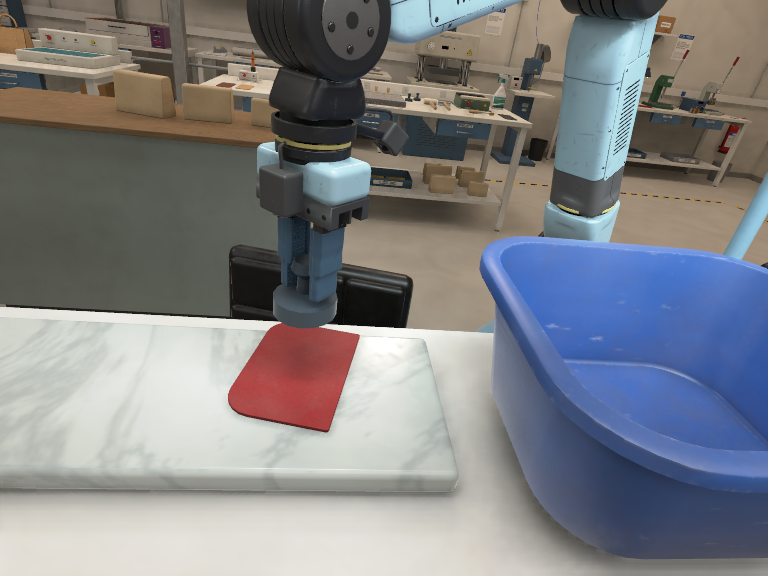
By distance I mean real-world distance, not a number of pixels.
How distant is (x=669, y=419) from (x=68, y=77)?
416.6 cm

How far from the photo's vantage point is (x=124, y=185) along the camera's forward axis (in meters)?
1.833

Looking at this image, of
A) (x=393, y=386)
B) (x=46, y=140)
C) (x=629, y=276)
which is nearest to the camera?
(x=393, y=386)

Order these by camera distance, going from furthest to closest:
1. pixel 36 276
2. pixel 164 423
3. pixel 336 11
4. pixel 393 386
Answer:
1. pixel 36 276
2. pixel 393 386
3. pixel 164 423
4. pixel 336 11

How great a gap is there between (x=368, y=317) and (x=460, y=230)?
2.981m

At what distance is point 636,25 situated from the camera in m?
0.558

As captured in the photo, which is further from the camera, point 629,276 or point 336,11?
point 629,276

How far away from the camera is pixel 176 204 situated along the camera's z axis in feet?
6.193

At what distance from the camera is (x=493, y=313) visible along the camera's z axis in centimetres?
265.2

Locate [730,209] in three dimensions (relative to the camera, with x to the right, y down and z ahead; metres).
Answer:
(4.073, -0.923, 5.328)

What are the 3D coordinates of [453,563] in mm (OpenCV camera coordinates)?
(56, 222, 365)

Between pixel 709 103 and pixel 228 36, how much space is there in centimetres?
626.3

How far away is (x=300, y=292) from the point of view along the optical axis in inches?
17.41

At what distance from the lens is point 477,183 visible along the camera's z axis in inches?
146.27

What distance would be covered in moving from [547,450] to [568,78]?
0.528 meters

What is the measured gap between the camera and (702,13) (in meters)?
5.858

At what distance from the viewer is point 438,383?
55.1 cm

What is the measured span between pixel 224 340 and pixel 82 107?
195.4cm

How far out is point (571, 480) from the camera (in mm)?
335

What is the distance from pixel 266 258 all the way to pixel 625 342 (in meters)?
0.623

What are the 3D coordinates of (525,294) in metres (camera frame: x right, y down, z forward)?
(0.163, 0.007, 0.523)

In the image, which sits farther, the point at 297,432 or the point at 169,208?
the point at 169,208

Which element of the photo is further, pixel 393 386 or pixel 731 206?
pixel 731 206
